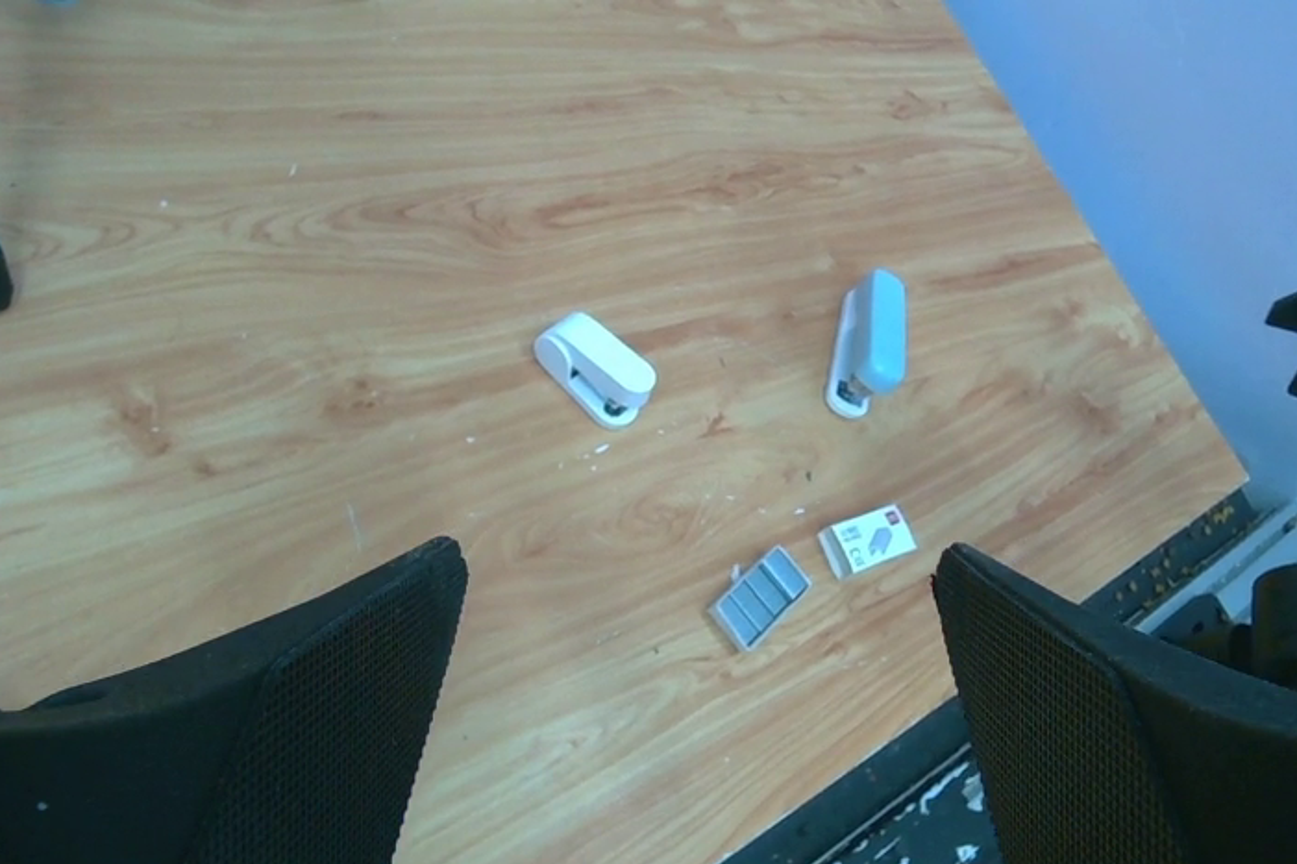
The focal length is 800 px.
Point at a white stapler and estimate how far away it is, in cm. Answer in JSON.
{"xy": [596, 369], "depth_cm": 41.5}
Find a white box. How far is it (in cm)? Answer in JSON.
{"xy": [863, 541], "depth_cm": 46.9}
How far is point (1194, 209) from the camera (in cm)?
73.3
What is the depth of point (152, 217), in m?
0.377
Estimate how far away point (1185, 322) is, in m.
0.767
